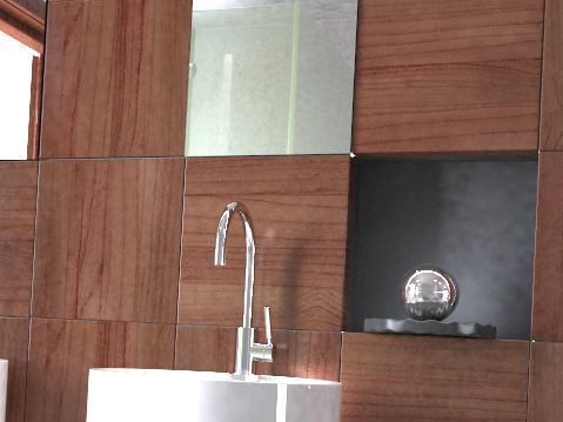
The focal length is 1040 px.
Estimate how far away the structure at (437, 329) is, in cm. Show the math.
Edges: (363, 324), (495, 331)
True span: about 22.9 cm
Span in pixels = sqrt((495 - 363)^2 + (331 - 324)^2) = 132 px
Distance from the camera = focal length * true span / span in pixels = 1040 * 22.9 / 132 = 180.4 cm
